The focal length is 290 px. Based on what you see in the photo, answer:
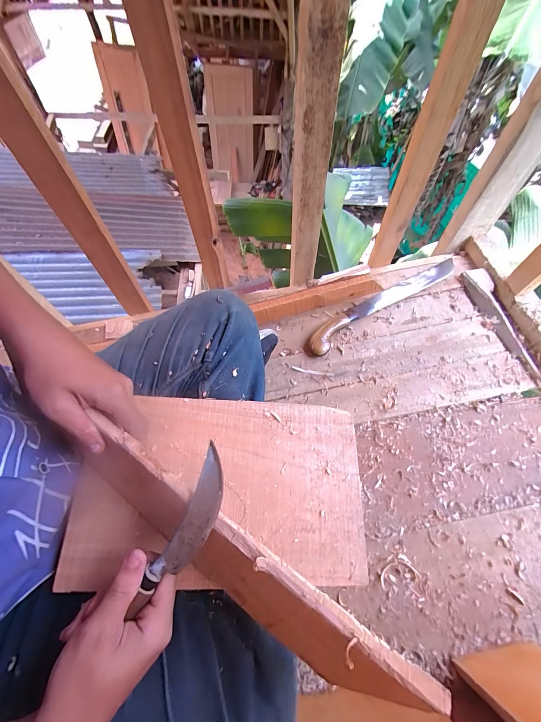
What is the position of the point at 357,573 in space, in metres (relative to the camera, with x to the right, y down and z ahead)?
(0.097, 0.238, 0.320)

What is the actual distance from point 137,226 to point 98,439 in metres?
2.12

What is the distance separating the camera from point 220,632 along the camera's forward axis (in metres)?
0.28

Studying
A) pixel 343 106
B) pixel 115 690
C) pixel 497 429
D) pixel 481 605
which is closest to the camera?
pixel 115 690

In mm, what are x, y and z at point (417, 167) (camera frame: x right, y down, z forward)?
(272, -357, 528)

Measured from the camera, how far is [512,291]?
24.59 inches

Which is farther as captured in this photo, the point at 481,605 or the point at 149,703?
the point at 481,605

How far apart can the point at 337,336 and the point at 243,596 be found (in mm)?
488

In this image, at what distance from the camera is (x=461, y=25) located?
0.38 meters

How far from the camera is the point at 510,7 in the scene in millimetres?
1038

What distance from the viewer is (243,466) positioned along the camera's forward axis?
0.35 meters

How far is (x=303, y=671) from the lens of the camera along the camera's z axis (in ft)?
1.28

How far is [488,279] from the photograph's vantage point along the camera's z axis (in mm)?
659

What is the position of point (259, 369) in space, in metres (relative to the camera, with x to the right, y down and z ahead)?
(-0.016, 0.013, 0.436)

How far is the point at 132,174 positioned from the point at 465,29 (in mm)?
2545

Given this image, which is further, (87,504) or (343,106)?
(343,106)

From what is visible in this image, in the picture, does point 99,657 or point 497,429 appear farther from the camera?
point 497,429

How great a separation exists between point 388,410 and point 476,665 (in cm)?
35.0

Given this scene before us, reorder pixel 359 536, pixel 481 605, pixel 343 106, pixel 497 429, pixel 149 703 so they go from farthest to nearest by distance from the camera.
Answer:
1. pixel 343 106
2. pixel 497 429
3. pixel 481 605
4. pixel 359 536
5. pixel 149 703

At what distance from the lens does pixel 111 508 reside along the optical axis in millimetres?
311

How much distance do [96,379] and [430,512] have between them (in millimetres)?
530

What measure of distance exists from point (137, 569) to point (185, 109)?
515mm

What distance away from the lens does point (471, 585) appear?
1.392 ft
